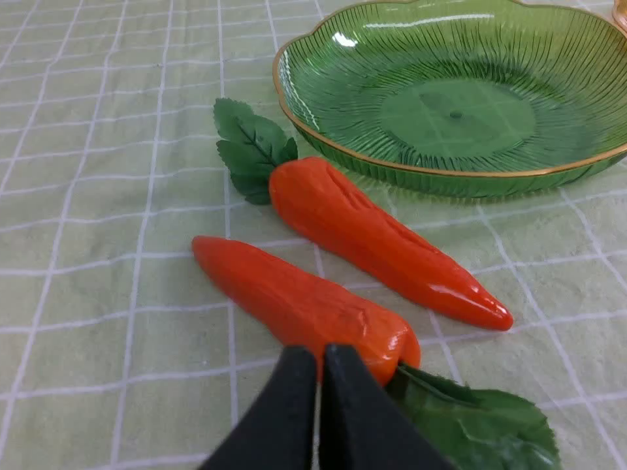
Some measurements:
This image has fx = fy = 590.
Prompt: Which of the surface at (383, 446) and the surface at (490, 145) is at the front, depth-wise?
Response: the surface at (383, 446)

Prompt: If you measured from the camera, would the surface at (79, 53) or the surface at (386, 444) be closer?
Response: the surface at (386, 444)

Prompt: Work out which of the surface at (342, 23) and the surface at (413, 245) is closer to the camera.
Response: the surface at (413, 245)

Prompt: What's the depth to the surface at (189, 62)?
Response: 49.5 cm

